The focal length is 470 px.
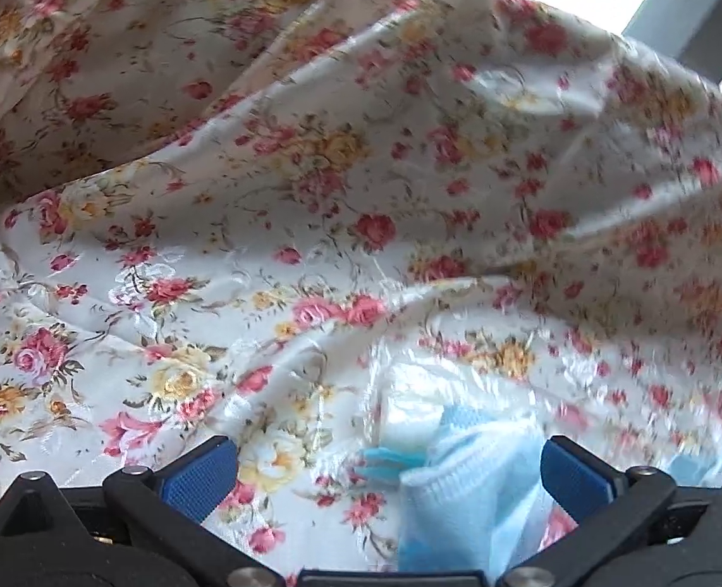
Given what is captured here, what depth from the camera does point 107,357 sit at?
0.195 m

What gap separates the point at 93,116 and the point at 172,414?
0.186m

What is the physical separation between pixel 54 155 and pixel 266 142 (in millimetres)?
144

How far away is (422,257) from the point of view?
0.295 metres

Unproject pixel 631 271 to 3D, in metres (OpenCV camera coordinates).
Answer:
(0.208, -0.020, 0.321)

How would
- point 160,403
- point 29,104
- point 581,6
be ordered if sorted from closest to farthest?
point 160,403
point 29,104
point 581,6

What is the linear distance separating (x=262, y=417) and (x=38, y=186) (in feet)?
0.725

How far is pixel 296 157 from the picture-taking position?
265 millimetres

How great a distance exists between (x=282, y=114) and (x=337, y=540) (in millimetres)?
206

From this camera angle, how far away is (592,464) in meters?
0.101

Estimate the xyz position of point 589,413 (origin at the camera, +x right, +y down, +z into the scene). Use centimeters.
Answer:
(14.5, 7.5, 26.7)

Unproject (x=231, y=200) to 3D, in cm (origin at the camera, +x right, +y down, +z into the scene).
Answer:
(-7.5, -5.4, 26.2)

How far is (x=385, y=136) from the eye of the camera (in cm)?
27.1

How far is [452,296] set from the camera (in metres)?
0.277

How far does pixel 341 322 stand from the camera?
0.229 m

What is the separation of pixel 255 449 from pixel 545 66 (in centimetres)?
27.5

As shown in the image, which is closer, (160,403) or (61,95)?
(160,403)

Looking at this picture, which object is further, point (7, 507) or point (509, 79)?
point (509, 79)

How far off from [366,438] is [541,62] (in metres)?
0.247

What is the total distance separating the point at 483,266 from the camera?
0.998ft

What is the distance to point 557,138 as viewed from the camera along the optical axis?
264 millimetres

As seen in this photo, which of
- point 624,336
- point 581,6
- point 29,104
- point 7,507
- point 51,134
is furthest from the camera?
point 581,6

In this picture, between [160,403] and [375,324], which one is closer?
[160,403]
